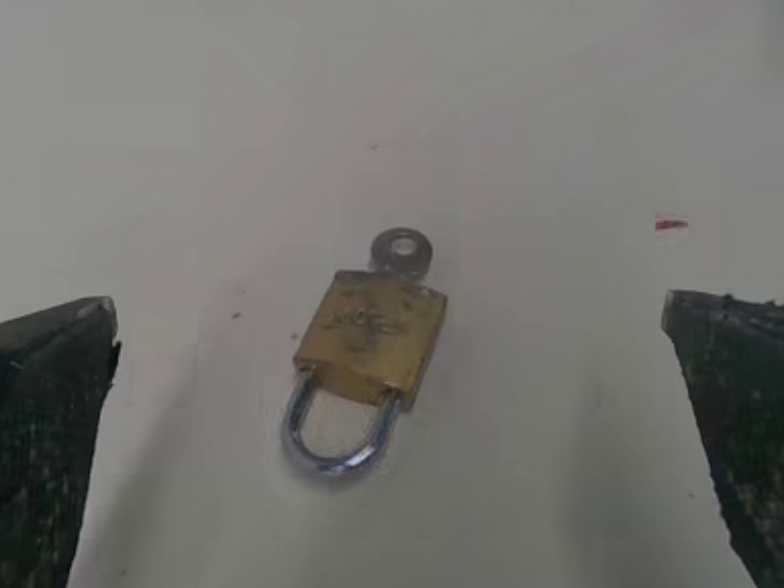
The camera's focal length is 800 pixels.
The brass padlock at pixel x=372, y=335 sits 15.0 cm from the camera.
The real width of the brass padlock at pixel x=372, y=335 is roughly 2.3 cm.
